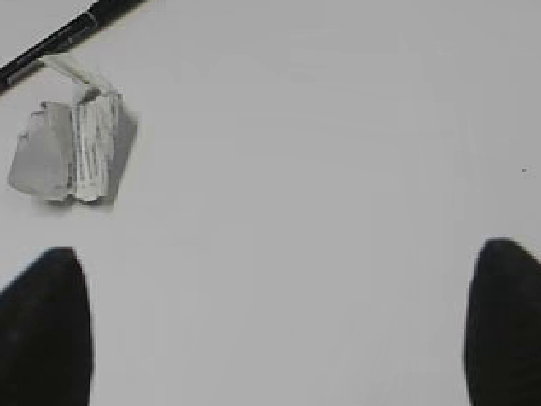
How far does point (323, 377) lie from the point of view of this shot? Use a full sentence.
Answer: The camera depth at point (323, 377) is 34.9 centimetres.
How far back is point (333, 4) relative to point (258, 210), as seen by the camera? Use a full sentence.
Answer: With point (258, 210) set to zero depth, point (333, 4) sits at 7.5 centimetres.
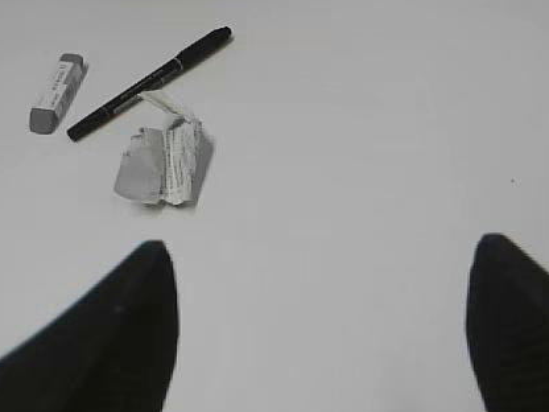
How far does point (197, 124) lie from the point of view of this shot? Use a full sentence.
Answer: The camera depth at point (197, 124) is 40.6 centimetres.
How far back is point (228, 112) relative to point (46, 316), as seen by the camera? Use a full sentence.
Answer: With point (46, 316) set to zero depth, point (228, 112) sits at 7.2 centimetres.
